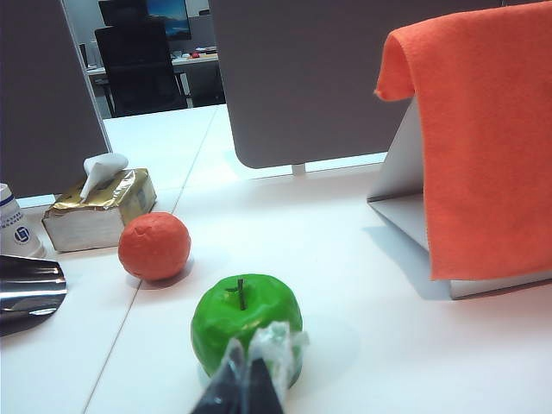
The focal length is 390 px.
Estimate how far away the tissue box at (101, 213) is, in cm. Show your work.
Physical size ≈ 15.4 cm
Opposite edges: (48, 233), (155, 195)
Size in pixels = √((155 − 48)² + (233 − 195)²) = 114 px
Distance = focal length × physical size ÷ size in pixels = 390 × 15.4 ÷ 114 = 52.7 cm
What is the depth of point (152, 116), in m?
1.29
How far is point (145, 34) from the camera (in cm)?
263.1
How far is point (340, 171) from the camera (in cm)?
65.6
